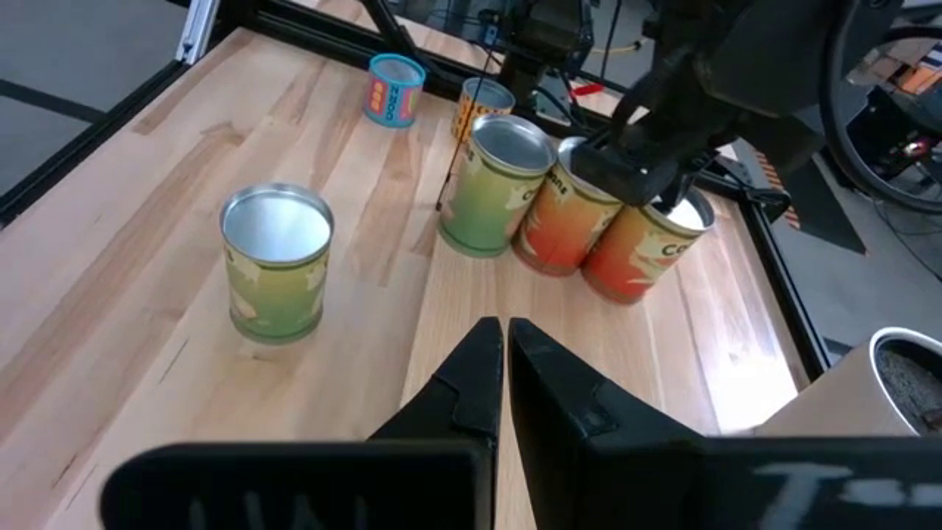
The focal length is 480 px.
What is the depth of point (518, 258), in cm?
41.7
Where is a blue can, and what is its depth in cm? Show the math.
Location: (398, 74)
Opposite edges: (386, 126), (400, 56)
Apparent size = sqrt((400 - 386)^2 + (126 - 56)^2) = 71 px
Physical size: about 8.1 cm
Depth = focal length * physical size / apparent size = 480 * 8.1 / 71 = 54.8 cm
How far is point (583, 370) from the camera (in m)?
0.08
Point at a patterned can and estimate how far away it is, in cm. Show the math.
Location: (645, 240)
Opposite edges: (596, 290), (694, 190)
Apparent size = sqrt((694 - 596)^2 + (290 - 190)^2) = 140 px
Physical size: about 11.3 cm
Depth = focal length * physical size / apparent size = 480 * 11.3 / 140 = 38.7 cm
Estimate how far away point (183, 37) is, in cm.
52.3
